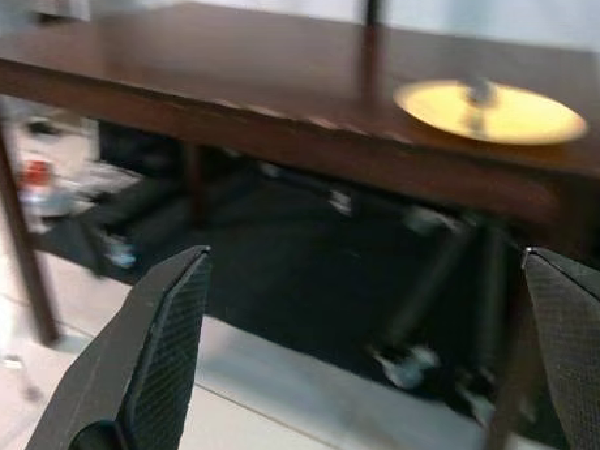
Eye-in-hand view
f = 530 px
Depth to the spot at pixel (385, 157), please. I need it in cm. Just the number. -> 57.1
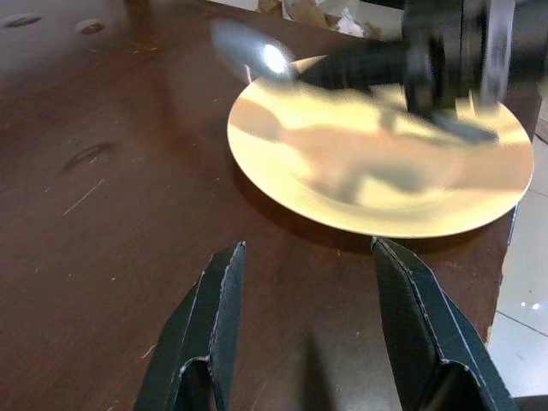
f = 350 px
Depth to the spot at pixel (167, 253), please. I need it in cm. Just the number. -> 21.6
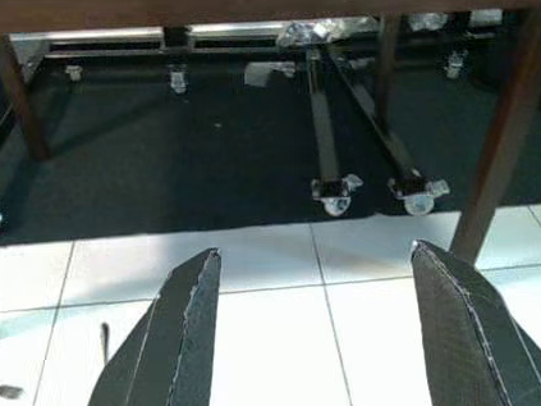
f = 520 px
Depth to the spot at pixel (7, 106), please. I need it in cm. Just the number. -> 123.7
